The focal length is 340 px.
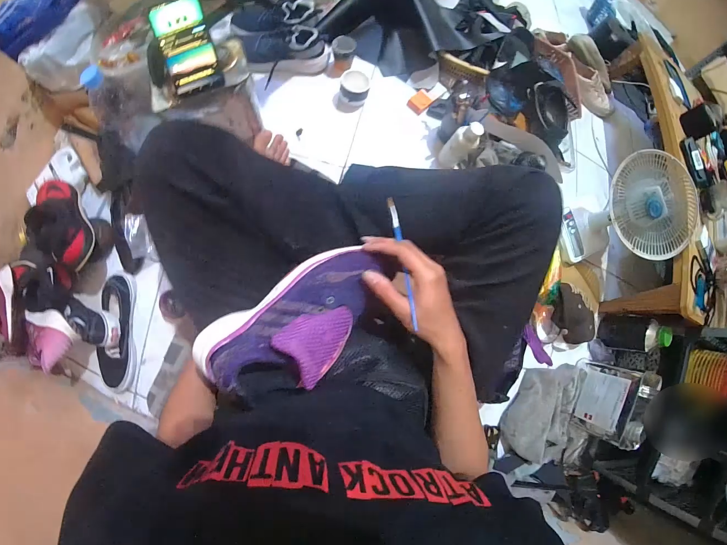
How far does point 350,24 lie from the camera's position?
2.315 feet

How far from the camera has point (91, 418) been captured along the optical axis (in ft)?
1.403

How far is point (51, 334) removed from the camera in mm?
417

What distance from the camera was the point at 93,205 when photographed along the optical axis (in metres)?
0.591

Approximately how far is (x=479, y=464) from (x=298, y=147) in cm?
67.3

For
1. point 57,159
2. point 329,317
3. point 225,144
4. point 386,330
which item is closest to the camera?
point 225,144

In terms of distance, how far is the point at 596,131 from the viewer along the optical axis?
768 mm

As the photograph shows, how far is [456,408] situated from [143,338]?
62.2 centimetres

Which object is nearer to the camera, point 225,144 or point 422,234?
point 225,144

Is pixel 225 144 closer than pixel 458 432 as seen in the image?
Yes

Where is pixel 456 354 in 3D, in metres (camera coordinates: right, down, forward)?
(0.112, 0.096, 0.385)

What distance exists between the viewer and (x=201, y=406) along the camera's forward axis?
414 millimetres

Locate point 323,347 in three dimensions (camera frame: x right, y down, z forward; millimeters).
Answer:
(-43, 81, 358)

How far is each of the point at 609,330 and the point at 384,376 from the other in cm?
70.1

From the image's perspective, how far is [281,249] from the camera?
15.38 inches

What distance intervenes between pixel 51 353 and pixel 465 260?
27.63 inches

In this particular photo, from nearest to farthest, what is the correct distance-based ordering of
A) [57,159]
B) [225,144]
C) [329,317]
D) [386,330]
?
[225,144], [329,317], [386,330], [57,159]

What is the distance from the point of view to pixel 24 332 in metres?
0.419

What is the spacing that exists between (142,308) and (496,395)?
0.734 m

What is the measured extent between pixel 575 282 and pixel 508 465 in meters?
0.449

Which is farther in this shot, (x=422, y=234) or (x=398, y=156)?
(x=398, y=156)

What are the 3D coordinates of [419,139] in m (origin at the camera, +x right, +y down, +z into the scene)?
(0.132, -0.290, 0.705)

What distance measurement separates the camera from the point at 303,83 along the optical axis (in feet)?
2.231
